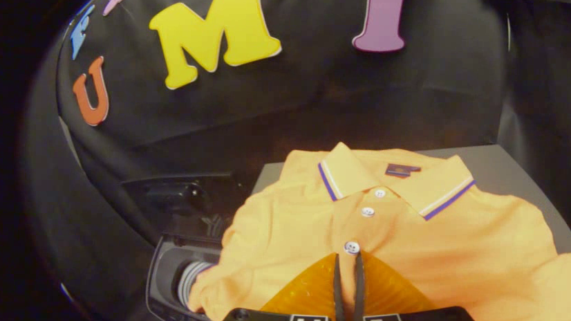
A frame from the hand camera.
the surface at <173, 232> z-depth: 20.4 inches
the surface at <527, 163> depth value: 12.1 inches
the surface at <213, 182> depth: 14.5 inches
the surface at <173, 157> rearward offset from the surface at <320, 19>: 13.8 inches
the surface at <292, 109> z distance from camera: 24.7 inches
depth at the surface at <341, 131>: 25.9 inches
